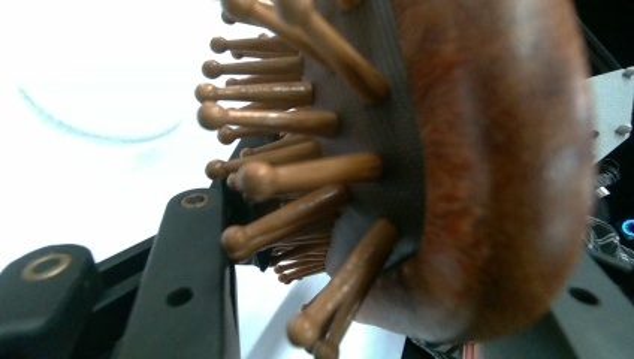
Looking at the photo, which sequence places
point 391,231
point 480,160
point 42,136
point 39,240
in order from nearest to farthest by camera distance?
point 480,160 → point 391,231 → point 39,240 → point 42,136

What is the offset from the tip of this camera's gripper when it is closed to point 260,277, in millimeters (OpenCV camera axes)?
(-49, 81, 148)

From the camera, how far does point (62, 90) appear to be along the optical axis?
237 millimetres

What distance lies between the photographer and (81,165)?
219 millimetres

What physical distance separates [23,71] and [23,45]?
29 mm

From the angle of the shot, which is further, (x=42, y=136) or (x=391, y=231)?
(x=42, y=136)

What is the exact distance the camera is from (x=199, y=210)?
8.1 centimetres

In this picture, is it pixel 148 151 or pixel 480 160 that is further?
pixel 148 151

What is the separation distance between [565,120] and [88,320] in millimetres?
86

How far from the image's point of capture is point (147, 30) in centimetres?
33.8

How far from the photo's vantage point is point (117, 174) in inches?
9.10

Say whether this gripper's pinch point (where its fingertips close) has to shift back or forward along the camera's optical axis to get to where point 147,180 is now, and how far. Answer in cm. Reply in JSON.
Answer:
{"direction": "forward", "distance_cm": 13.5}

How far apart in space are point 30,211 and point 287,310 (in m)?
0.179

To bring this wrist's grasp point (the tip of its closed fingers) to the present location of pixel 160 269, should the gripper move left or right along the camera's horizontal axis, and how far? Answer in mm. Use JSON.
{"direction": "left", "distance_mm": 34}

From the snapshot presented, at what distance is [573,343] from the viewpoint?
0.046m

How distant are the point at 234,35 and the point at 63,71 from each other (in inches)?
9.27

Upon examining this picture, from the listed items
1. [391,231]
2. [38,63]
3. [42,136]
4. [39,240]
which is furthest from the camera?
[38,63]

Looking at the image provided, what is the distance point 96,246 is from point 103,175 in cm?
5.3

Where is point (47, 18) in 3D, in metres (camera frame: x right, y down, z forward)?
(-0.226, -0.135, 0.270)

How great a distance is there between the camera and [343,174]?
0.066 metres

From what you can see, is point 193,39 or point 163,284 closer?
point 163,284

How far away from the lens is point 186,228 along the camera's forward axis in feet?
0.242

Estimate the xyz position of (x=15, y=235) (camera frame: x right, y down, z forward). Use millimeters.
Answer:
(-165, 31, 177)

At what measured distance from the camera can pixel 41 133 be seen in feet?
0.705

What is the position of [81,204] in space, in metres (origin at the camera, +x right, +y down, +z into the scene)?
(-0.151, 0.016, 0.206)

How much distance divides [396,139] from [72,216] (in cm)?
21.8

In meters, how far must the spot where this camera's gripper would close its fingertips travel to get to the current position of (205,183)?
0.192
